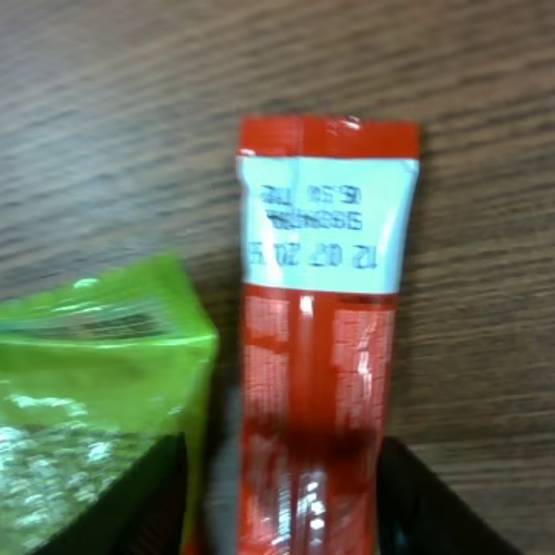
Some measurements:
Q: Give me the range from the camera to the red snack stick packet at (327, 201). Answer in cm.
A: About 9.3 centimetres from the camera.
